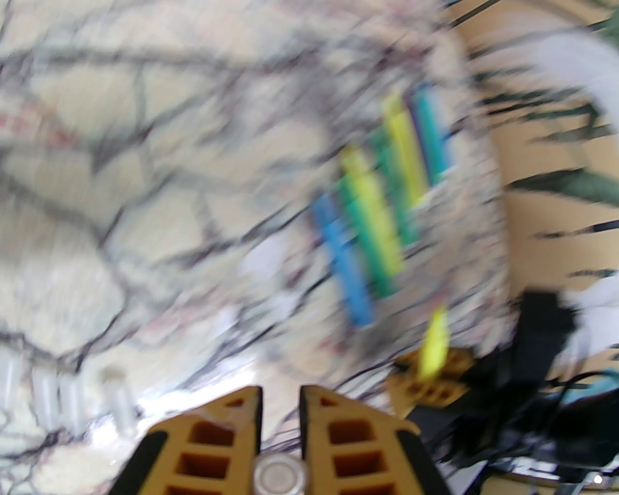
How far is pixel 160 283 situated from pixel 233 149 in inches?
3.72

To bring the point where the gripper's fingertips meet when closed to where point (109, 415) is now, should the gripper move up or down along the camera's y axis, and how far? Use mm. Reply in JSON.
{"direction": "down", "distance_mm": 62}

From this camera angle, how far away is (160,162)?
0.174 m

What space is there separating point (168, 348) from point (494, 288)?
1.777 ft

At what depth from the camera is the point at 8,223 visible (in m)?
0.123

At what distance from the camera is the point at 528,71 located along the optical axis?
40.0cm

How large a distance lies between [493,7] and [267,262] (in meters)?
0.672

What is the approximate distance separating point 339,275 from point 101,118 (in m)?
0.202

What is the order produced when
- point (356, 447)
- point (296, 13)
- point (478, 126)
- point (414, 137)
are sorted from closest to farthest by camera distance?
point (356, 447), point (296, 13), point (414, 137), point (478, 126)

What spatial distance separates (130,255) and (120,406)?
9.3 centimetres

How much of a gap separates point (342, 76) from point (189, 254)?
0.665 feet

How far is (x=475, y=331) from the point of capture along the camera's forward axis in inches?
16.69

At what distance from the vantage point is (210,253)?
19.2cm

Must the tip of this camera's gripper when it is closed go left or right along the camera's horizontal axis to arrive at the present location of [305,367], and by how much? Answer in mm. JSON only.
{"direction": "right", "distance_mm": 24}

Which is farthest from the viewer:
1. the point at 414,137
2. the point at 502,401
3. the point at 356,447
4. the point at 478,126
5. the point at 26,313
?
the point at 478,126

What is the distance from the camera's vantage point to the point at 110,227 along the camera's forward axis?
0.158 m

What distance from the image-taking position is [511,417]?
0.144 m

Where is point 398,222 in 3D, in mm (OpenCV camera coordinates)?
(112, -14, 293)

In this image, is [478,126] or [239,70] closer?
[239,70]

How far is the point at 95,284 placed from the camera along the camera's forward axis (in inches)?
6.00

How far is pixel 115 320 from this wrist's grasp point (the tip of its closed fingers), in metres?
0.110

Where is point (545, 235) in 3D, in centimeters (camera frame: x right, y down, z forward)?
(53.4, -0.4, 47.3)

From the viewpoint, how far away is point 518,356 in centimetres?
12.8

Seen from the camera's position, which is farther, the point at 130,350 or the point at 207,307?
the point at 207,307

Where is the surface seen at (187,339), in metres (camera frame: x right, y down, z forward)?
(-0.056, 0.061, 0.182)

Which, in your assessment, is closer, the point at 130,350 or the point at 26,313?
the point at 26,313

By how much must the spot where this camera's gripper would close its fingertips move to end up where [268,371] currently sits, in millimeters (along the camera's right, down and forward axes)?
(-3, 49, 122)
